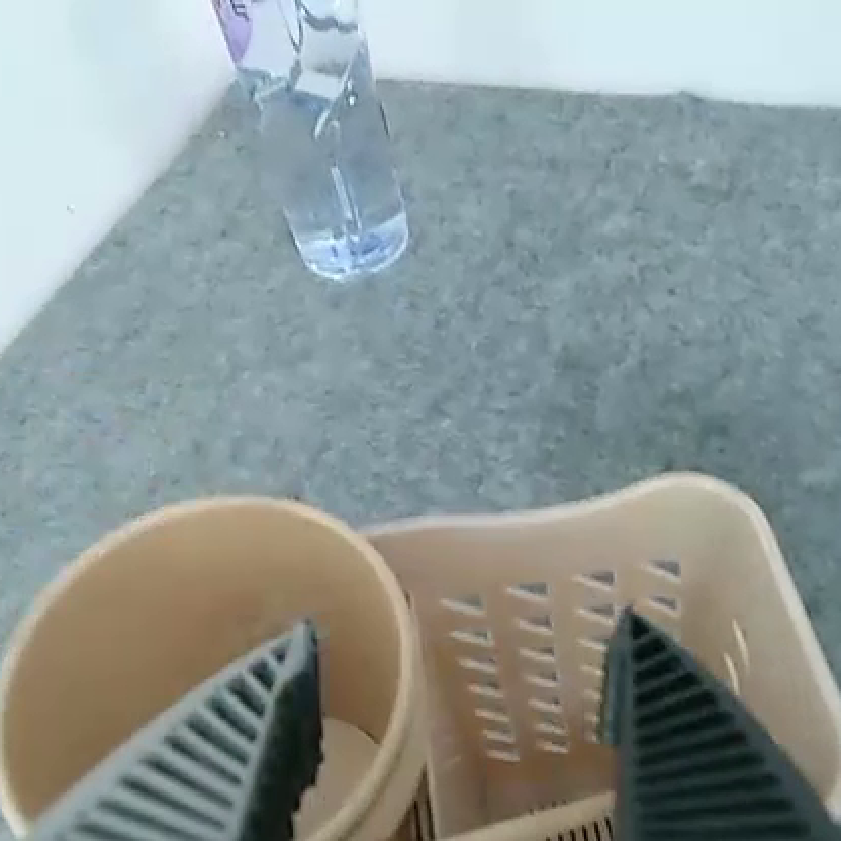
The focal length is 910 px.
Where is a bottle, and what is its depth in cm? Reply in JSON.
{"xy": [326, 142], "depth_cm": 43.0}
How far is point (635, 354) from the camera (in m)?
0.419
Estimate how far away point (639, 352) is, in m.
0.419
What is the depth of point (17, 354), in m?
0.505
